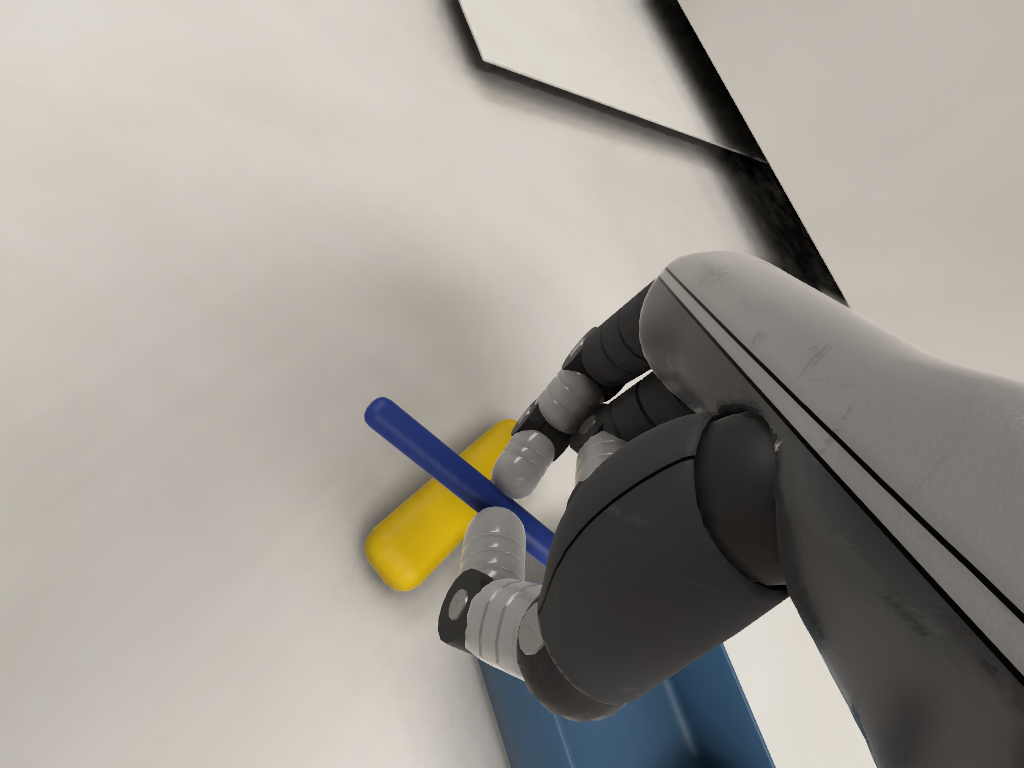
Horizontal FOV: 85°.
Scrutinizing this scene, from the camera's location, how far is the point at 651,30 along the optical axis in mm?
747

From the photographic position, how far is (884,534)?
2.88 inches

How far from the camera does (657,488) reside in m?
0.103

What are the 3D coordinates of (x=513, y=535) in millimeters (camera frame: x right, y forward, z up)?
(1, 198, -53)

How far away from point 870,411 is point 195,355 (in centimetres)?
26.7

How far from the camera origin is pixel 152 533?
222 millimetres

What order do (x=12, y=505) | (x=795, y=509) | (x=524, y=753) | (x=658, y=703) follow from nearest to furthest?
(x=795, y=509) < (x=12, y=505) < (x=524, y=753) < (x=658, y=703)

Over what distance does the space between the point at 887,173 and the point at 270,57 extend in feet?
1.814

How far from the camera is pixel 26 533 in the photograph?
0.659 ft

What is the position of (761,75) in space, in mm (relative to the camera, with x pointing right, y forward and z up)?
(280, 633, 347)

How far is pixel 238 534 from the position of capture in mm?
239

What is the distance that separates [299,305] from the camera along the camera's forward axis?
0.991 feet

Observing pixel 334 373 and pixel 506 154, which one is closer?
pixel 334 373

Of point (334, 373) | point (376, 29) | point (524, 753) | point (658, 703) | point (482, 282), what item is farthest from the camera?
point (376, 29)

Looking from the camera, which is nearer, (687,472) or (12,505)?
(687,472)

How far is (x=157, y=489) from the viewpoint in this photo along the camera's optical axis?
0.752 feet

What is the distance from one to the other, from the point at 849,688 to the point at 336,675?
0.215 meters

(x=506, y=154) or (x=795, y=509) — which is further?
(x=506, y=154)

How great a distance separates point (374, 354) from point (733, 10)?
24.83 inches

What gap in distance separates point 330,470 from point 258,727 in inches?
4.20

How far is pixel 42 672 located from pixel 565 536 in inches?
7.58

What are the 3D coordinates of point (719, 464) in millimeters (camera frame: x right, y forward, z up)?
(36, 99, -14)

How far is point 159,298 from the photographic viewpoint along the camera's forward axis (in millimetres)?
262
